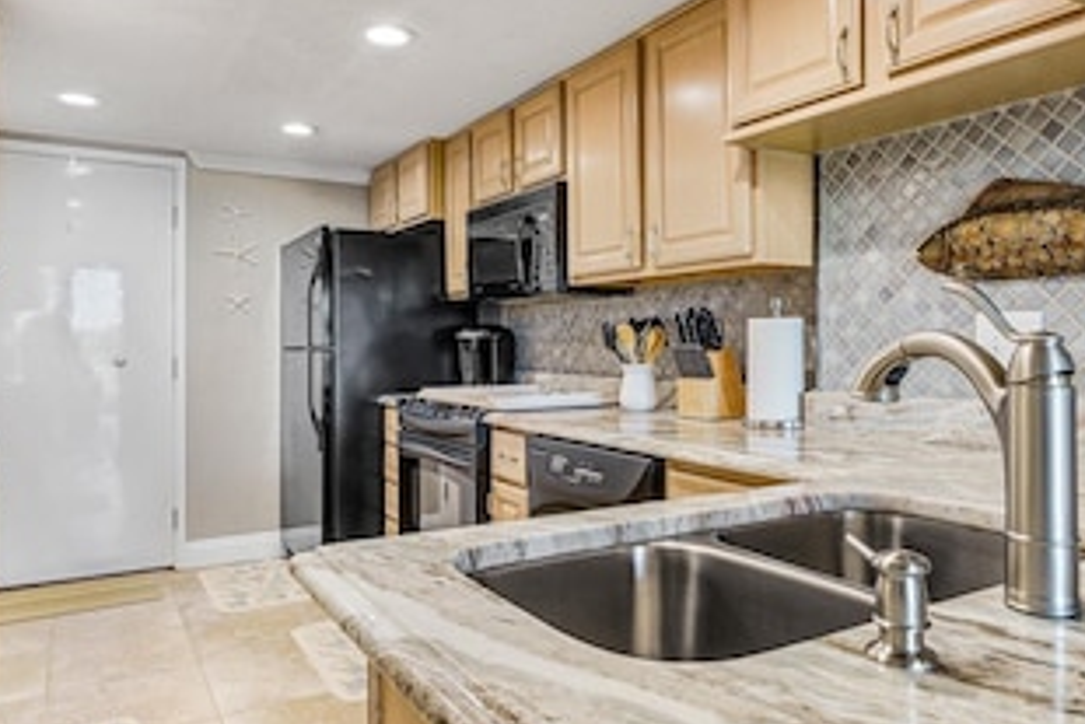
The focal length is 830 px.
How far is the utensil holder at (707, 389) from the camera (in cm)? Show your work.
Opposite edges: (711, 350), (711, 422)
Physical size: about 22.5 cm
Size in pixels = 422 - 350 = 72 px
Depth = focal length * physical size / size in pixels = 830 * 22.5 / 72 = 259.4 cm
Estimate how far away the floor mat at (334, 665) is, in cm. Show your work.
Opposite edges: (310, 622), (362, 701)
Physical size: about 34.3 cm
Size in pixels = sqrt((362 - 310)^2 + (701 - 622)^2) = 95 px
Depth = focal length * physical size / size in pixels = 830 * 34.3 / 95 = 299.7 cm
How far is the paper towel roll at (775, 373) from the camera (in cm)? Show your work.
Opposite edges: (775, 316), (775, 429)
Physical size: about 31.1 cm
Size in pixels = 429 - 316 = 113 px
Depth = focal length * physical size / size in pixels = 830 * 31.1 / 113 = 228.4 cm
